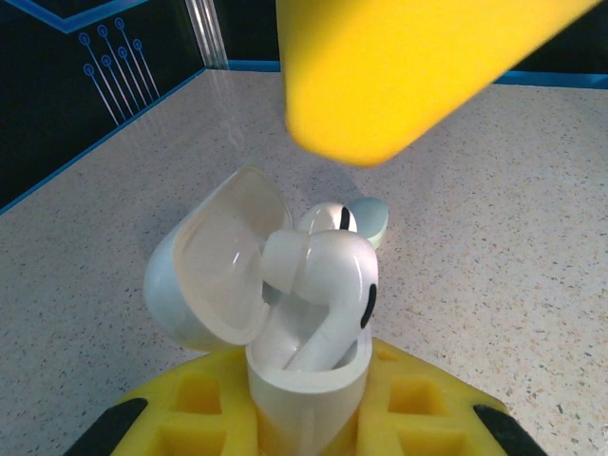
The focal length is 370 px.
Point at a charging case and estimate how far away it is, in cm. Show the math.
Location: (207, 296)
Edges: (182, 220), (360, 399)
Span in the image = sqrt((360 - 182)**2 + (399 - 220)**2) = 252 px
Physical span ~ 4.0 cm
Depth = focal length * physical span / span in the image = 370 * 4.0 / 252 = 5.9 cm
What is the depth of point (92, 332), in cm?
31.5
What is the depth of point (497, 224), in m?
0.347
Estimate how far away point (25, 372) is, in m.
0.293
